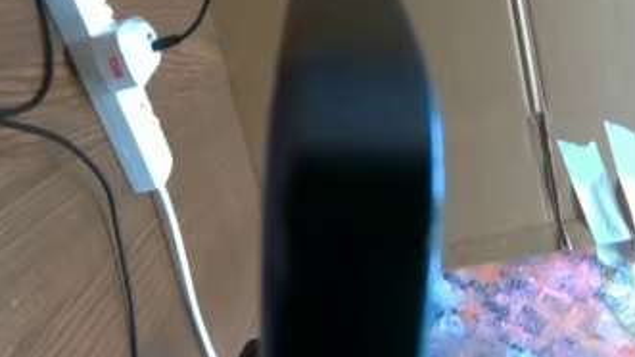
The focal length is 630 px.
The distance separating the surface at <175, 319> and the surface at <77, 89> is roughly 23 cm.
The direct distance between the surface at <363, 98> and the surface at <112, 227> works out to 49 cm.
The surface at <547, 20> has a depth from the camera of 90 cm.
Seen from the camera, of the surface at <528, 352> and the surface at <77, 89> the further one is the surface at <528, 352>.
